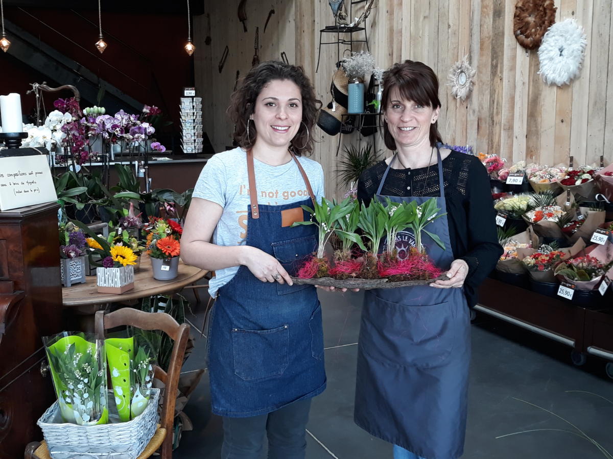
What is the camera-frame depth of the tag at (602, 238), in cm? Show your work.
Edges: (590, 239), (612, 239)
Real size across the line of sight ≈ 16.6 cm
Size in the image = 612 − 590 = 22 px
Focal length ≈ 480 px
Depth = focal length × real size ÷ size in the image = 480 × 16.6 ÷ 22 = 362.2 cm
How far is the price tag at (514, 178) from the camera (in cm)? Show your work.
Edges: (506, 179), (523, 179)
Real size across the line of sight ≈ 15.9 cm
Size in the image = 523 − 506 = 17 px
Depth = focal length × real size ÷ size in the image = 480 × 15.9 ÷ 17 = 448.9 cm
